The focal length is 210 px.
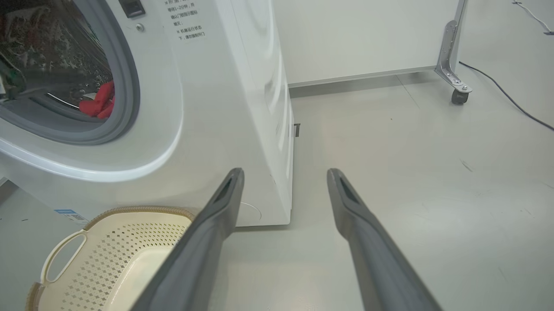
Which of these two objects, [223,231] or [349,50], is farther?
[349,50]

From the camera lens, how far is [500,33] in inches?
39.21

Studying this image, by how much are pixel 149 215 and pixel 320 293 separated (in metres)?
0.37

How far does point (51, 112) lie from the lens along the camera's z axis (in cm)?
35.7

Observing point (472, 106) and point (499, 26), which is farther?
point (499, 26)

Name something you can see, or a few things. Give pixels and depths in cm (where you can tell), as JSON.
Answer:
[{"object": "washing machine", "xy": [207, 108], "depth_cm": 26.8}, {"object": "castor", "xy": [458, 96], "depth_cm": 67.4}, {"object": "black cable", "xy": [506, 92]}]

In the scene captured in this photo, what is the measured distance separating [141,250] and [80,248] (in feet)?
0.41

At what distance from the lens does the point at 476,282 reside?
1.134ft

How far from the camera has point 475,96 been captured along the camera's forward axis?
0.71 metres

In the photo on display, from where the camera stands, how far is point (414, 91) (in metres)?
0.79

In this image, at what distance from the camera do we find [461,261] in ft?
1.23

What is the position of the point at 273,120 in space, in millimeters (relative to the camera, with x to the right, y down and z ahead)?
(-4, -62, 389)

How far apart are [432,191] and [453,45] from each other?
1.784 ft

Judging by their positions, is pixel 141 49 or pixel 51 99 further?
pixel 51 99

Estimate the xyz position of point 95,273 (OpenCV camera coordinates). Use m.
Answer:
(-0.374, 0.248, 0.425)

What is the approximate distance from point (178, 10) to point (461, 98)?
848 millimetres

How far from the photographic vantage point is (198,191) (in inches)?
15.49

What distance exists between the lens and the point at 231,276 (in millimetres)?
428
